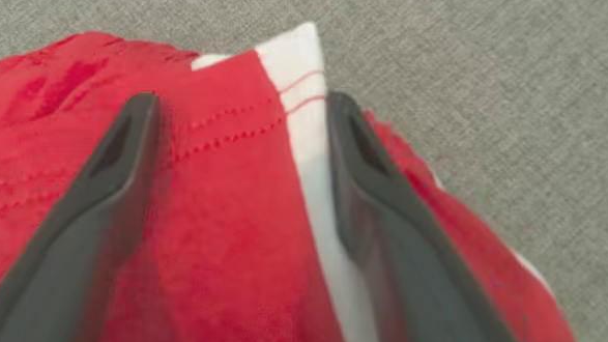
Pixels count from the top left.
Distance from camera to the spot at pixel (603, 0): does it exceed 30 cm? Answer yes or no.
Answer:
no
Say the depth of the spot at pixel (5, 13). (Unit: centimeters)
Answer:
~16.0 cm
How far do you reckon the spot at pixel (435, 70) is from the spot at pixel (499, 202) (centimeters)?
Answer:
~3.8 cm
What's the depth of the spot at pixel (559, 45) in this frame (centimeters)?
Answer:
~14.6 cm
